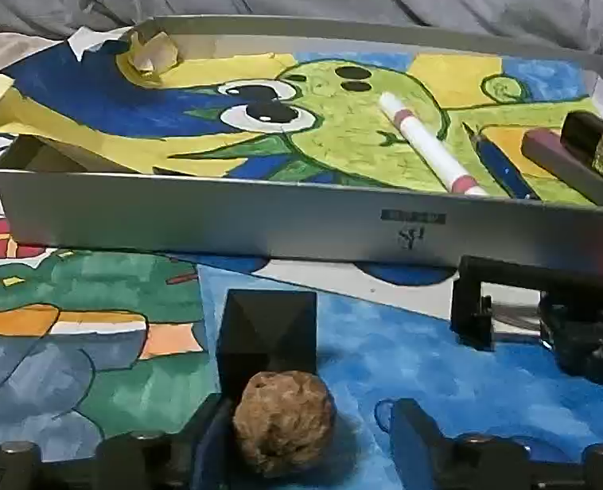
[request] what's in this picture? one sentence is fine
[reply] a robot gripper is near a brown, wrinkled ball-like object and a black block on colourful drawings, with a grey tray behind them holding a cartoon creature drawing, a marker and some other items.
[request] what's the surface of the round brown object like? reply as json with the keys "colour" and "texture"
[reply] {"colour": "brown", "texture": "rough and wrinkled"}
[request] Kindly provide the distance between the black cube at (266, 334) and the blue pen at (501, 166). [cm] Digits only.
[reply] 18
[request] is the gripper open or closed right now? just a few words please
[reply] it's open
